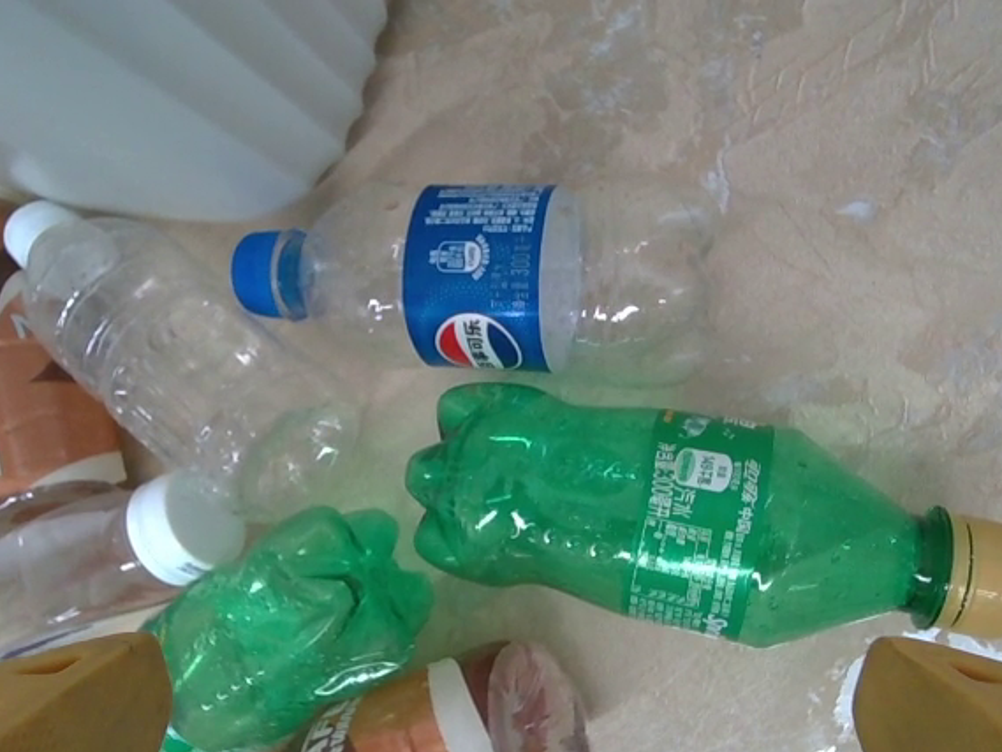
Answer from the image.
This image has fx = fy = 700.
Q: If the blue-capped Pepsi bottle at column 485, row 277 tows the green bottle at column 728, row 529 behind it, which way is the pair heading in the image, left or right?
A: left
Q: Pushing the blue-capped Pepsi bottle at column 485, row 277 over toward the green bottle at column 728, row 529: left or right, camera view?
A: right
